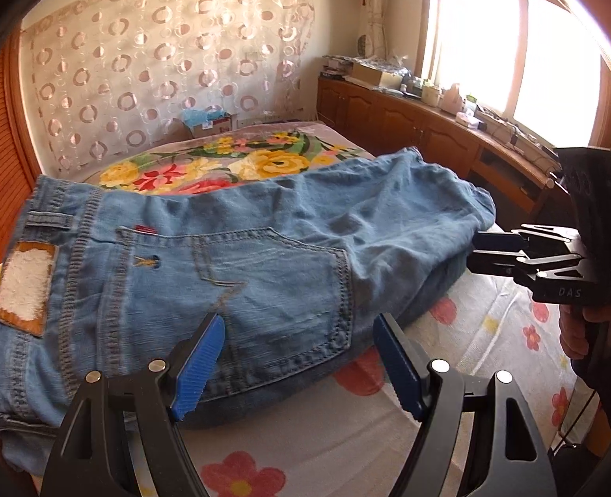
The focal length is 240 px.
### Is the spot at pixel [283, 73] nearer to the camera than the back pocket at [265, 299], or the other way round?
the back pocket at [265, 299]

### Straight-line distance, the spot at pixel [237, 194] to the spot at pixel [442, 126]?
about 130.5 cm

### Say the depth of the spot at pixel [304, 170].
about 90.7 cm

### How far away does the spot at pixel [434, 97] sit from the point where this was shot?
about 120.6 cm

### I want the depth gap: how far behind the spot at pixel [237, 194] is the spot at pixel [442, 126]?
about 81.2 cm

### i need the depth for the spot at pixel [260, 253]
about 18.3 cm

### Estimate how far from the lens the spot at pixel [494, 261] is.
about 14.8 cm

